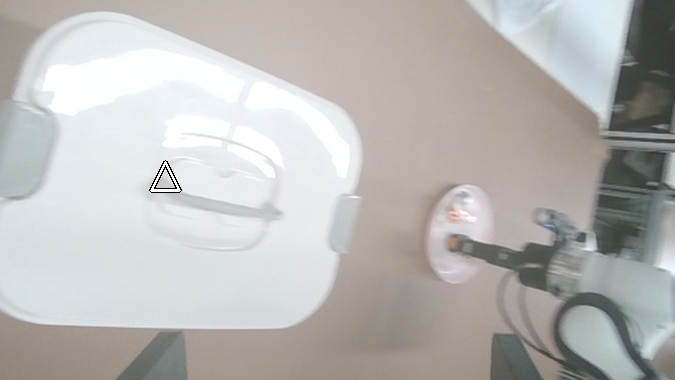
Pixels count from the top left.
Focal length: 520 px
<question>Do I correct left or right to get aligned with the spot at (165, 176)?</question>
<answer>left</answer>
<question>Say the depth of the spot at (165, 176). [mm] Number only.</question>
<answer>421</answer>
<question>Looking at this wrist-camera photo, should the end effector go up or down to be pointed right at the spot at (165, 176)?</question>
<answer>up</answer>
